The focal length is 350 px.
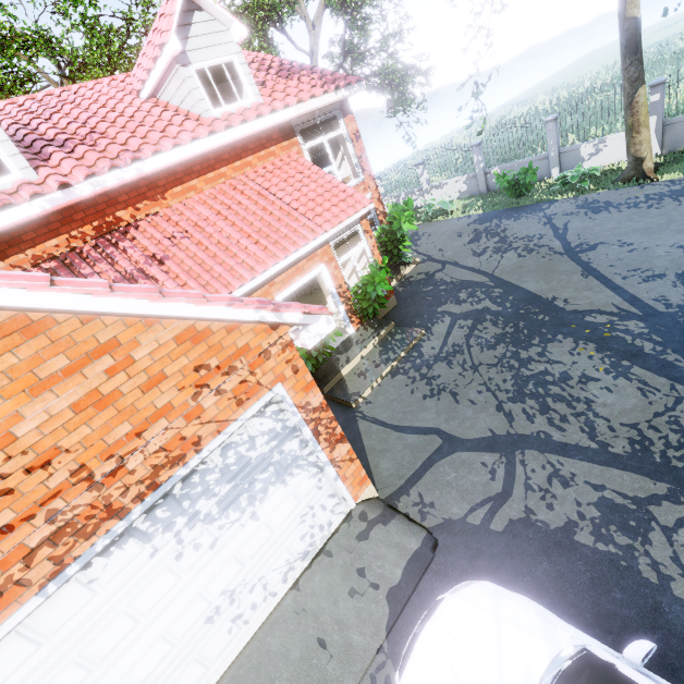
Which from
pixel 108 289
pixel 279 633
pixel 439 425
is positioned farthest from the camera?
pixel 439 425

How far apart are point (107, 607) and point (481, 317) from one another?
875 centimetres

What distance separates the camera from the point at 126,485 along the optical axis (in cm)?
332

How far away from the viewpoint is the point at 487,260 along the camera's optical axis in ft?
38.1

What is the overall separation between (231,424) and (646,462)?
5.40 metres

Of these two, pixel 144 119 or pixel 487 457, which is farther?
pixel 144 119

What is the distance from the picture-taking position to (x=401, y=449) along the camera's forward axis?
6.46 metres

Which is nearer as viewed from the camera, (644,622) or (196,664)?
(644,622)

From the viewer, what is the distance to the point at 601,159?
14149mm

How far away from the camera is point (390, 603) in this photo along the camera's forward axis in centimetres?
440

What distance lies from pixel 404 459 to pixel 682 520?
358 centimetres

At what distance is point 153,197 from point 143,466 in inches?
291

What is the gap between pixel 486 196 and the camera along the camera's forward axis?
1728cm

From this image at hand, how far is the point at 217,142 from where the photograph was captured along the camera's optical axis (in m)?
8.70

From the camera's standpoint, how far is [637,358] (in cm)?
605

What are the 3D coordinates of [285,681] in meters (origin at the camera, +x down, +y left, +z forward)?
(3.94, 0.65, 4.03)

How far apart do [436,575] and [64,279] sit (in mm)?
5216

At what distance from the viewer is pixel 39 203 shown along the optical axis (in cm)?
668

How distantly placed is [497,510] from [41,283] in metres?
5.69

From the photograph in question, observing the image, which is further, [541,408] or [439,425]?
[439,425]

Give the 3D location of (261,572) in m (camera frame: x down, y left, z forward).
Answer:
(3.04, 1.05, 4.57)

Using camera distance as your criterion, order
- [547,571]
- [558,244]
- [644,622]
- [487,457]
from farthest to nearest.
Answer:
1. [558,244]
2. [487,457]
3. [547,571]
4. [644,622]

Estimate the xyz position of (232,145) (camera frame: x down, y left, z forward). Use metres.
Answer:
(-5.37, 2.99, 9.57)
